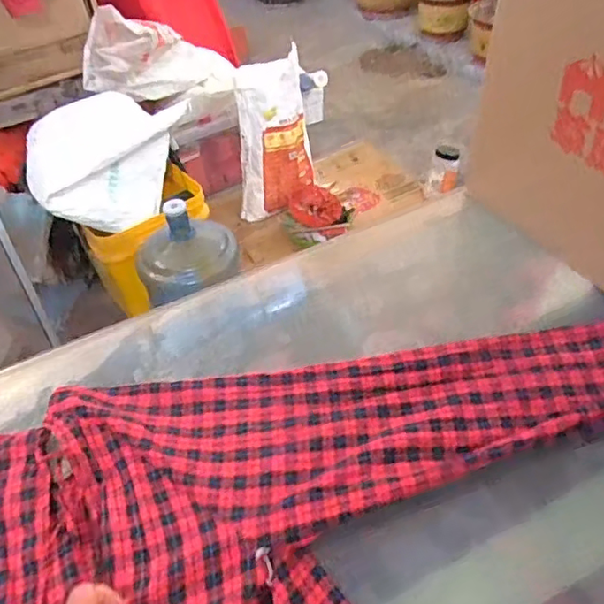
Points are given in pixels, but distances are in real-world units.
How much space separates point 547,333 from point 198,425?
0.38 metres

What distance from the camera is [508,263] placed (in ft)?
2.25

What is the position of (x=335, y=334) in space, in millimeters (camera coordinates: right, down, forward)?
(39, 38, 654)

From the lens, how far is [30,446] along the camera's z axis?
0.57 metres

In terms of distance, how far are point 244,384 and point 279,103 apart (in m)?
1.49

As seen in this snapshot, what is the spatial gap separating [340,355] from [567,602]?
1.007ft

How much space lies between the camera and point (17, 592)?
18.37 inches

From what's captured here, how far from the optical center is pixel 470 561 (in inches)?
18.45

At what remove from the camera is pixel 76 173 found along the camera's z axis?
4.886 ft

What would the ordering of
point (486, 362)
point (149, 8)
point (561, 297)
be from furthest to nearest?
point (149, 8)
point (561, 297)
point (486, 362)

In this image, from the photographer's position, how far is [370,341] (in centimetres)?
64.3

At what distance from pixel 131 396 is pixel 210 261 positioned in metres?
0.89

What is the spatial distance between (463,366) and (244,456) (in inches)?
9.66

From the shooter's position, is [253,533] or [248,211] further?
[248,211]

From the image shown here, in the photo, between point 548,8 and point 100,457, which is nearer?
point 100,457

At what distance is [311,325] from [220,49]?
83.39 inches

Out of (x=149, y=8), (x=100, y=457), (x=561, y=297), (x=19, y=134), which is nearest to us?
(x=100, y=457)

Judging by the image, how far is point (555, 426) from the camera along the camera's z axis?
20.40 inches

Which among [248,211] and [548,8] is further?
[248,211]

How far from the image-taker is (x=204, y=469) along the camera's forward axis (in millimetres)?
520

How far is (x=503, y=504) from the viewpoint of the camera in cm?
48.4

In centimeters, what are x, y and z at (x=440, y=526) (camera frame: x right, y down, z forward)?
(11.9, 19.2, 48.0)

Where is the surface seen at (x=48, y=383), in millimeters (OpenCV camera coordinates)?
(-291, 94, 641)
